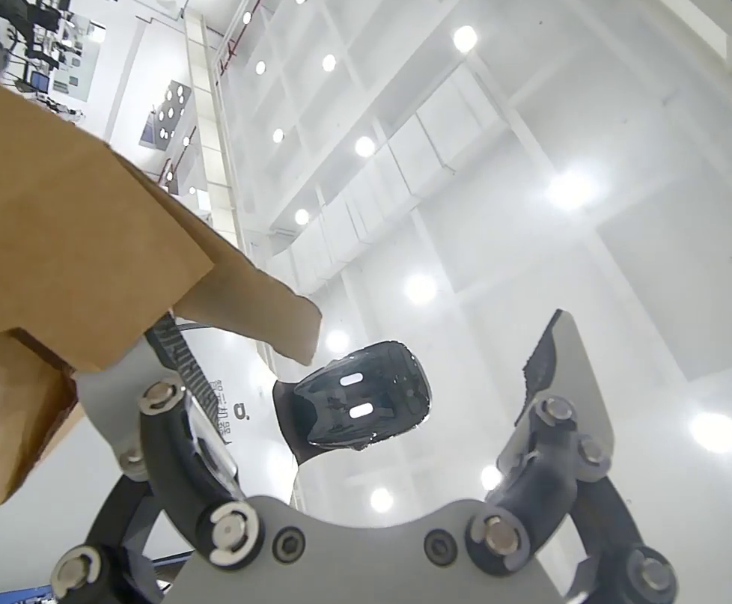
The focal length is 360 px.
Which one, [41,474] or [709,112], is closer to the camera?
[41,474]

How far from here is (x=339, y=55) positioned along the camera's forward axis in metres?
5.570

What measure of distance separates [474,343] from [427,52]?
411.1cm

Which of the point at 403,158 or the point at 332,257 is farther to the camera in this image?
the point at 332,257

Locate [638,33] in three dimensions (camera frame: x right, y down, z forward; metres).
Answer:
(2.827, -2.789, 3.456)

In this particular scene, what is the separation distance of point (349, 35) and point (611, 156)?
4403mm

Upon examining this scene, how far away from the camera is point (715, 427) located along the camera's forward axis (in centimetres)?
279.3

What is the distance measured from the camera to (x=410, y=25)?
4.917 m

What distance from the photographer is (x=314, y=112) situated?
6012 millimetres

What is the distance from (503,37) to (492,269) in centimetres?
299.8

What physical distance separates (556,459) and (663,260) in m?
4.321

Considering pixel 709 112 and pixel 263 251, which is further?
pixel 263 251

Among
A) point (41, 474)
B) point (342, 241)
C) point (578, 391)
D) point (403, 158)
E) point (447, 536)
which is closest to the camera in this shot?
point (447, 536)

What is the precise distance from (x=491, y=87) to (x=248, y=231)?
4819 millimetres

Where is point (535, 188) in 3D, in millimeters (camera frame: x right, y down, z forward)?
(2009, -1338, 4198)

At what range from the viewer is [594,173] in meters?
3.817

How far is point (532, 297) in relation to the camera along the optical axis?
13.679 ft

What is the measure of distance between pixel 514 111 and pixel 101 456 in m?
5.157

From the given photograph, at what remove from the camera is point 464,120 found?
4634 millimetres

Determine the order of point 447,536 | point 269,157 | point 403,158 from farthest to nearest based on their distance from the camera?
point 269,157, point 403,158, point 447,536

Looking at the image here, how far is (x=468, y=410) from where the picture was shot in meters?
4.418

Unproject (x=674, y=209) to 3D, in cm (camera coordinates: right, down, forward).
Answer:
(295.4, -88.0, 330.1)

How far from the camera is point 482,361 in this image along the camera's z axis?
14.426ft
